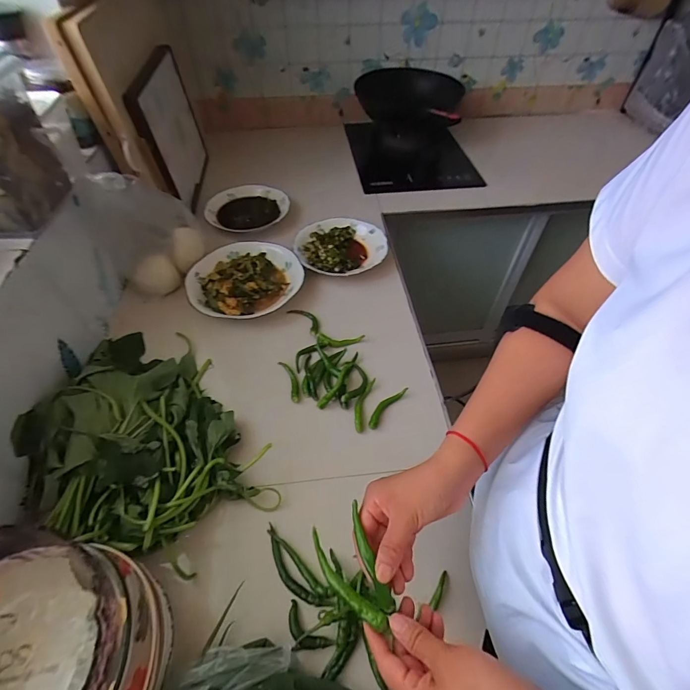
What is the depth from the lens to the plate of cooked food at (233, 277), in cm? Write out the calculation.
Opposite edges: (184, 280), (303, 280)
Physical size across the view ~ 23.1 cm
Size in the image = 303 - 184 = 119 px
Focal length ~ 380 px
Distance = focal length * physical size / size in the image = 380 * 23.1 / 119 = 73.8 cm
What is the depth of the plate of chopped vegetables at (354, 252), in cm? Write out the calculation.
Opposite edges: (293, 246), (388, 246)
Physical size across the view ~ 20.1 cm
Size in the image = 388 - 293 = 95 px
Distance = focal length * physical size / size in the image = 380 * 20.1 / 95 = 80.4 cm
